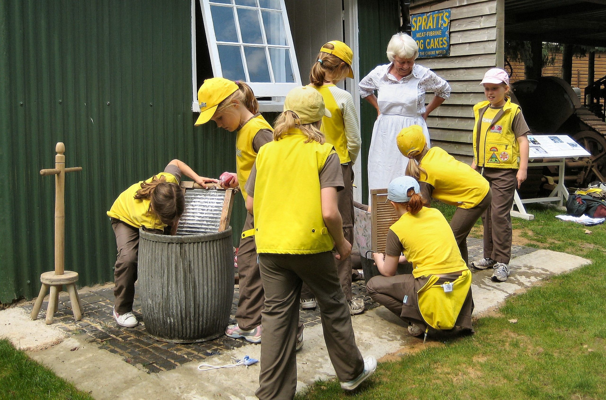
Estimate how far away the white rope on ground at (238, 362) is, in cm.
363.1
